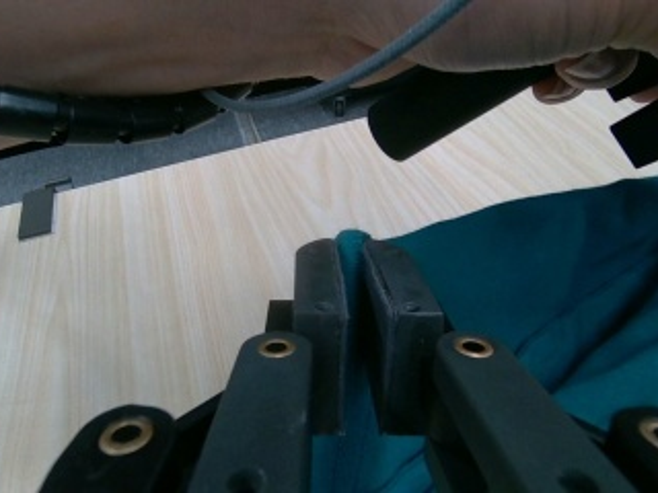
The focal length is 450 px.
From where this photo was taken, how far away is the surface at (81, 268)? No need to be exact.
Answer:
26 centimetres.
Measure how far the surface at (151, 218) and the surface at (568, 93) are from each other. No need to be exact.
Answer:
24 centimetres.
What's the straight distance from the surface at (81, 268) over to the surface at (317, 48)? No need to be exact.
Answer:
22 centimetres.
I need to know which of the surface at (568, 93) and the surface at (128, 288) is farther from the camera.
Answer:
The surface at (128, 288).
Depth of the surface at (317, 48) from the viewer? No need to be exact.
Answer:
11 centimetres.
